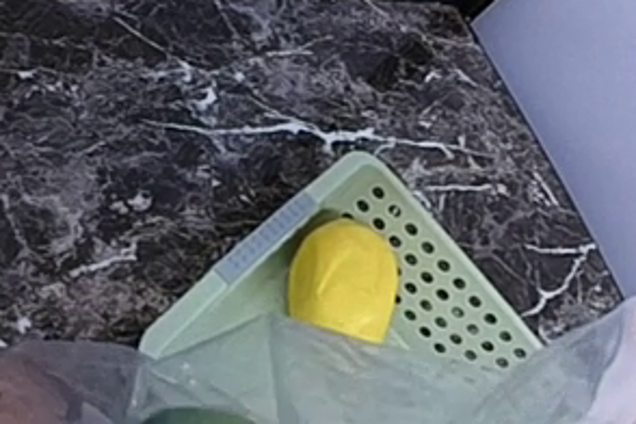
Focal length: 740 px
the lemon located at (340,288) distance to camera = 41.3 centimeters
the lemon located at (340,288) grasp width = 6.1 centimeters
